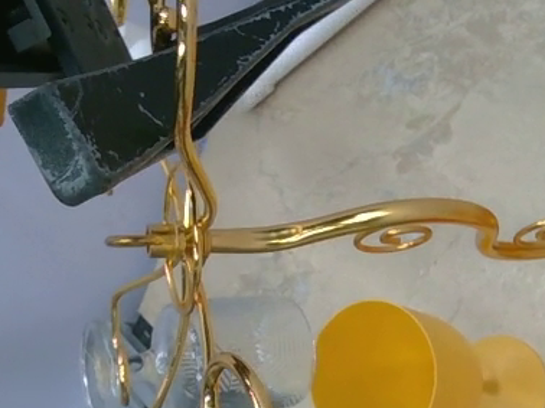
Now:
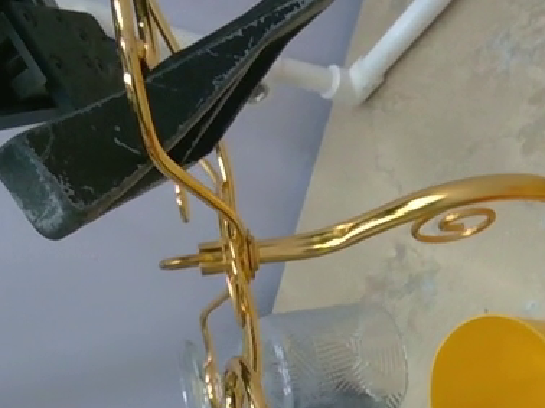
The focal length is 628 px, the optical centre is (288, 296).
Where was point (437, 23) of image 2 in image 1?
[329, 44]
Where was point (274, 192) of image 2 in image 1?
[154, 185]
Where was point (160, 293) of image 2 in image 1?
[24, 274]
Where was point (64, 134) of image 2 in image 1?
moved
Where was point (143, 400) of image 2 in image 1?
out of view
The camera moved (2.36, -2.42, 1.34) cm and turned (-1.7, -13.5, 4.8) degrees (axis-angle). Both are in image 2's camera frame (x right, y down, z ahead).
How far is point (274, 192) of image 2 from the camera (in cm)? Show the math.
Match in image 1: (154, 185)
Lens distortion: small
With the camera's turn undone = (154, 185) rotated by (1.7, 13.5, -4.8) degrees = (294, 174)
Shift in x = 294 − 274 = 20 px
Pixels from centre = 294 − 288 = 6 px
Depth = (focal length × move right − pixels from centre × move ahead) / shift = (628 × 2.36 − 6 × 1.34) / 20 = (1482.08 − 8.04) / 20 = 1474.04 / 20 = 73.7 cm
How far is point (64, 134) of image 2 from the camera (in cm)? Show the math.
Match in image 1: it moved, so can't triangulate
Depth ≈ 13.0 cm
